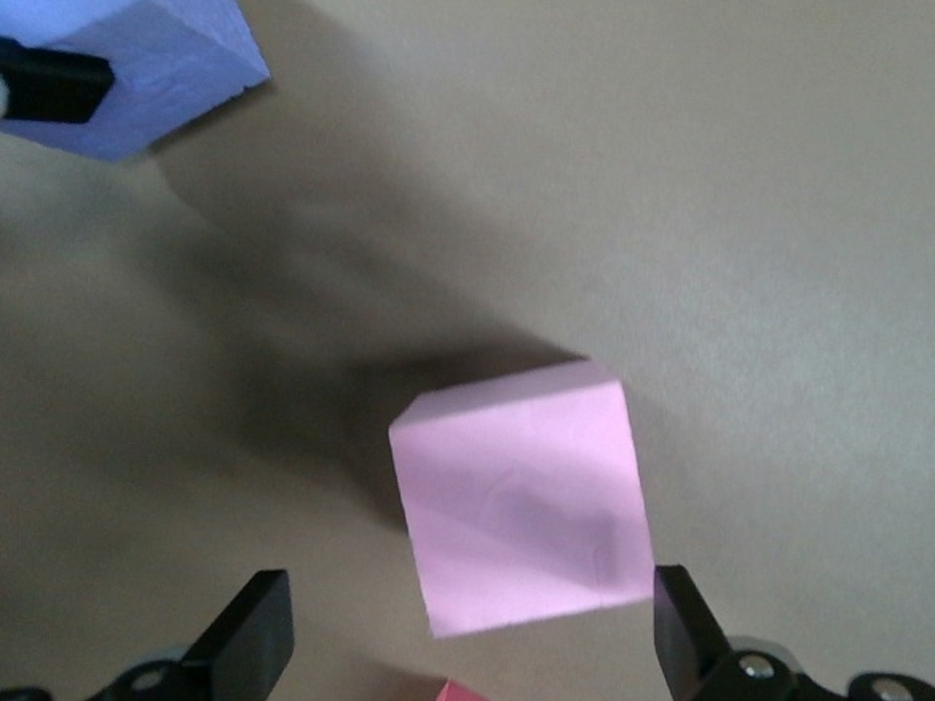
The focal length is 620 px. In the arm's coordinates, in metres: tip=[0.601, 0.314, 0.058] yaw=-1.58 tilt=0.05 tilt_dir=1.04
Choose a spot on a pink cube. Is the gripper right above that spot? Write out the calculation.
Pink cube: pixel (519, 492)
Spot straight below the gripper: (474, 569)
Gap right in the picture ≈ 0.012 m
Gap up in the picture ≈ 0.021 m
Picture right, in the arm's axes = (cos(yaw), sin(yaw)) = (cos(-1.58), sin(-1.58)) = (-0.009, -1.000)
Picture up, in the arm's axes = (-sin(yaw), cos(yaw)) = (1.000, -0.009)
Move = gap right × picture right + gap up × picture up = 0.012 × (-0.009, -1.000) + 0.021 × (1.000, -0.009) = (0.021, -0.012) m
New position = tip + move = (0.601, 0.314) + (0.021, -0.012) = (0.622, 0.302) m
Distance to move = √(0.021² + (-0.012)²) = 0.024 m
Lined up (within 0.02 m)? 0.024 ≥ 0.02, so no
